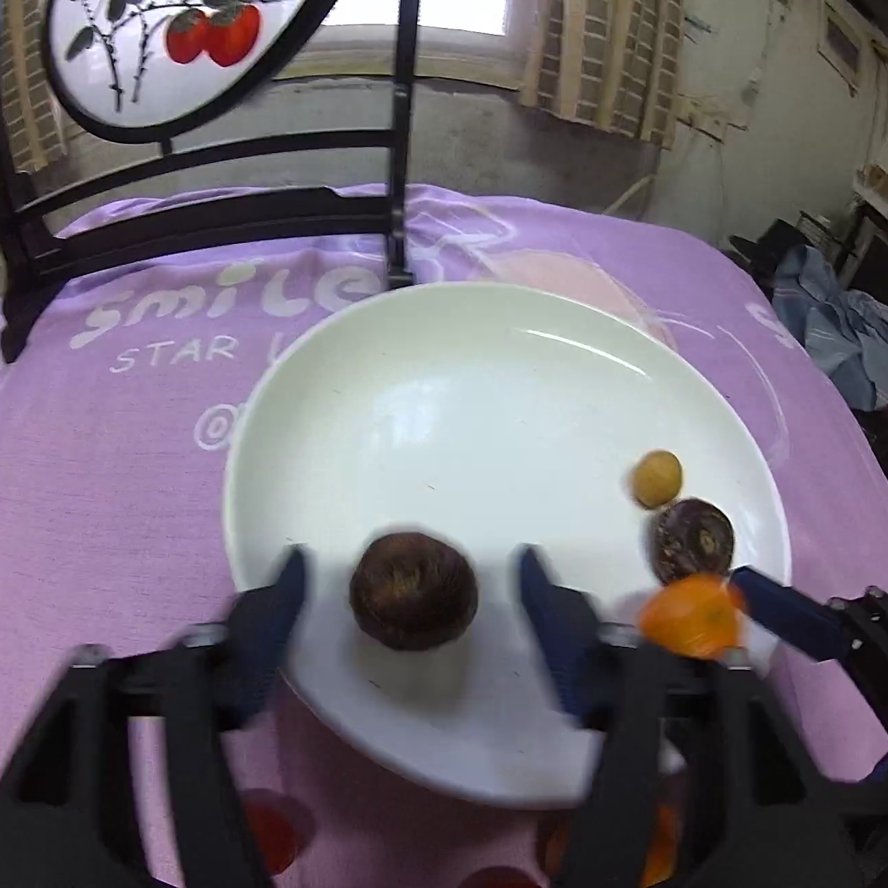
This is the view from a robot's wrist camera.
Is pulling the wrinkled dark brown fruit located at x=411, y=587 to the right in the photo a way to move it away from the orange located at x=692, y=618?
no
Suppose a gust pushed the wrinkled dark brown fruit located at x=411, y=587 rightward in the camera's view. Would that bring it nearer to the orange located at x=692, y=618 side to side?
yes
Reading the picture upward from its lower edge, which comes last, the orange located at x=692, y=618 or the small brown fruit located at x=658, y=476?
the small brown fruit
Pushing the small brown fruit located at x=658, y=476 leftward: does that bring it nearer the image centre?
yes
